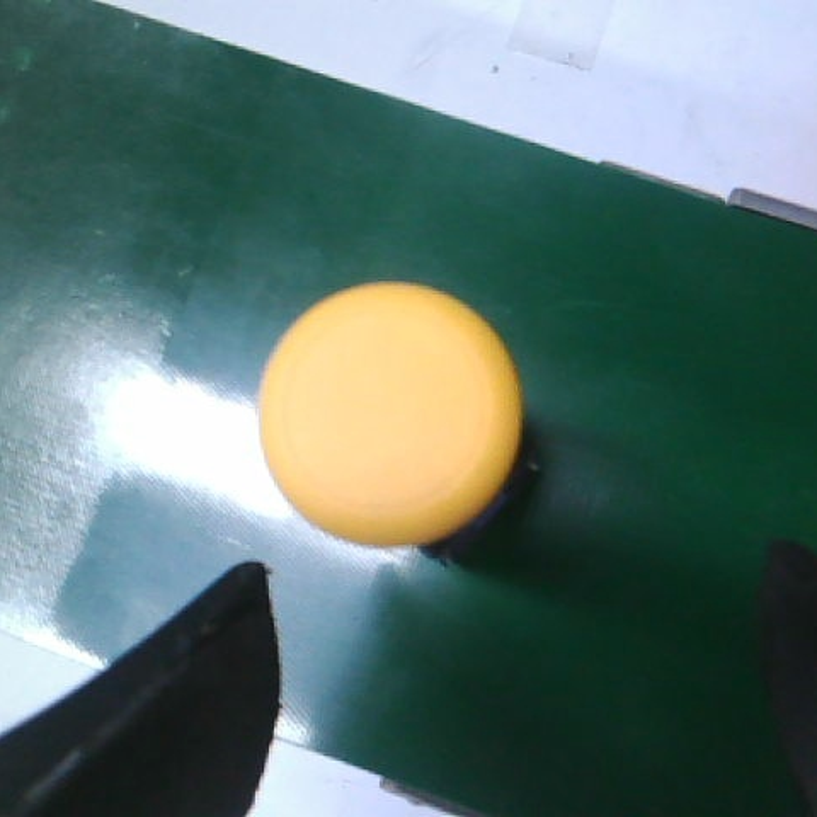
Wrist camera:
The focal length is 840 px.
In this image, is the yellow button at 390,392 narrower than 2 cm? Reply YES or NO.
NO.

